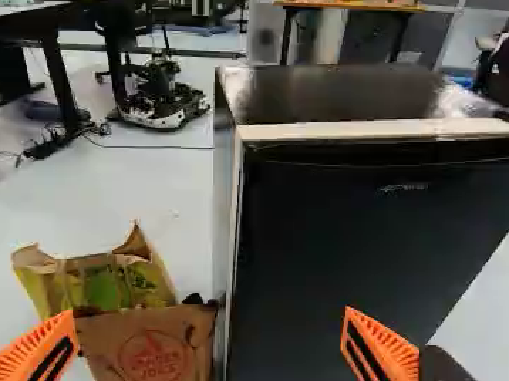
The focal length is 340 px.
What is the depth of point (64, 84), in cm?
205.7
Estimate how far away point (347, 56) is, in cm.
302.2
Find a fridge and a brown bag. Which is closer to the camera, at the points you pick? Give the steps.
Fridge: pixel (376, 272), depth ≈ 59.5 cm
Brown bag: pixel (115, 380), depth ≈ 89.6 cm
Compare the depths: 59.5 < 89.6
Closer to the camera: fridge
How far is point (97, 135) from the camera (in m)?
2.398
